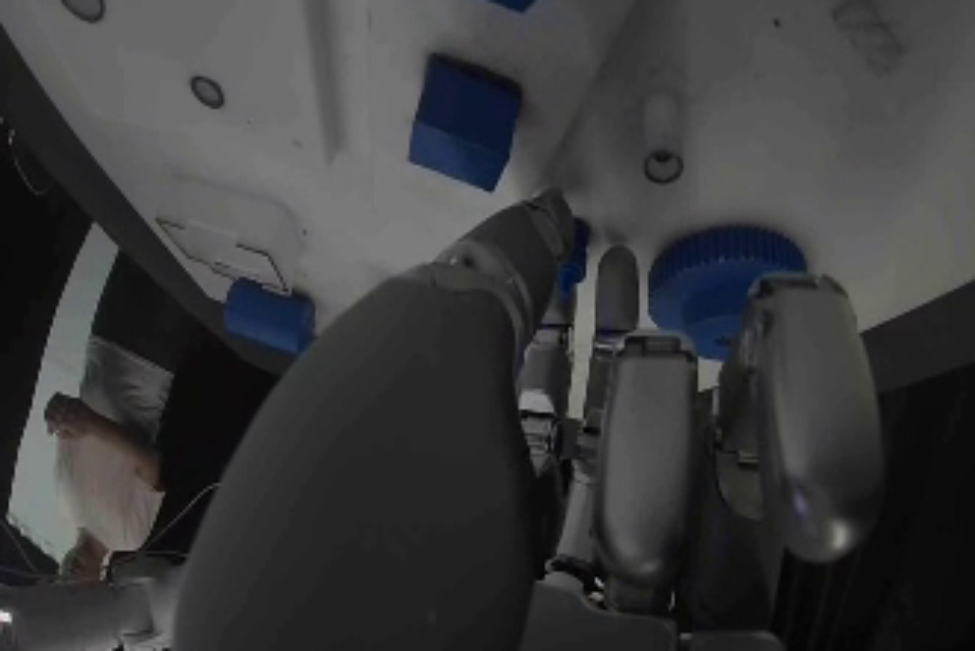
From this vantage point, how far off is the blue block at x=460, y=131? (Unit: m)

0.079 metres

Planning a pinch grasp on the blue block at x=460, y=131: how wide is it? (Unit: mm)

20 millimetres

